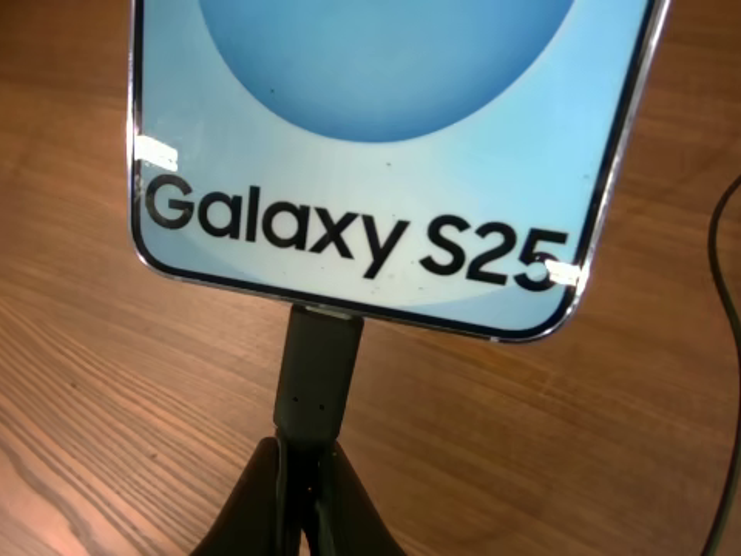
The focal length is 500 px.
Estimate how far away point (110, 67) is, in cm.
58.1
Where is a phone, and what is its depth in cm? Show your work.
Position in the image: (375, 139)
Edge pixels: (128, 170), (618, 170)
Apparent span = 618 − 128 = 490 px
True span ≈ 6.6 cm
Distance from the camera = focal length × true span / apparent span = 500 × 6.6 / 490 = 6.7 cm
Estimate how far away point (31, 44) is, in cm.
64.0
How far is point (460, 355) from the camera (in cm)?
36.0
